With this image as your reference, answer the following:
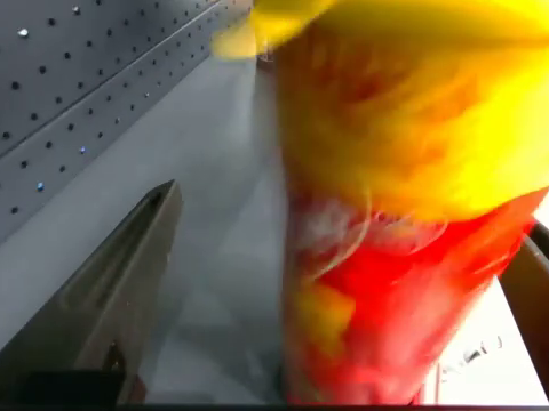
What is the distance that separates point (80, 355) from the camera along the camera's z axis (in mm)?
68

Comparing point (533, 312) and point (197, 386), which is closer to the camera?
point (533, 312)

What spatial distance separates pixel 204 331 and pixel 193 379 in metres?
0.028

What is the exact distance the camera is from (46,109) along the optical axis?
0.981 feet

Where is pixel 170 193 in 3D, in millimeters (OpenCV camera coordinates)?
(-31, -4, 116)

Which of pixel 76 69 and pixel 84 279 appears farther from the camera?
pixel 76 69

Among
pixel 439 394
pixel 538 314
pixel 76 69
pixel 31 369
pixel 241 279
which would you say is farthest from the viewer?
pixel 76 69

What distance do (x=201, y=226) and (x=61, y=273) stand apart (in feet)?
0.322

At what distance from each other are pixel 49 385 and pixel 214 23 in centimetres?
50.4

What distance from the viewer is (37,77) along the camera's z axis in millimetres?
285

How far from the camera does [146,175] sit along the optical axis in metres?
0.334

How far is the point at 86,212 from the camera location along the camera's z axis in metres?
0.304

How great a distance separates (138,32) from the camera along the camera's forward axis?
374mm

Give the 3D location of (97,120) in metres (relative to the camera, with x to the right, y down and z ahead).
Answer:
(-0.160, -0.077, 0.351)

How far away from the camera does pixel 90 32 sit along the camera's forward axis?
12.66 inches

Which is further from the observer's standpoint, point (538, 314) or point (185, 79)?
point (185, 79)

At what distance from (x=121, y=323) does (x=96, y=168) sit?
0.978 ft

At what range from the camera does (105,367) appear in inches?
3.01

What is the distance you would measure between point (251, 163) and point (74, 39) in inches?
6.66

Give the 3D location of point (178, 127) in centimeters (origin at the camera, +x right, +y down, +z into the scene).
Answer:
(-9.7, -8.0, 39.1)

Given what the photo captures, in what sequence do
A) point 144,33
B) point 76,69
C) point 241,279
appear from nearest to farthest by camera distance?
point 241,279 → point 76,69 → point 144,33

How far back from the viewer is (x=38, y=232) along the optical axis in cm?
29.3

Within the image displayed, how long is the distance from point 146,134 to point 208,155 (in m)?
0.081
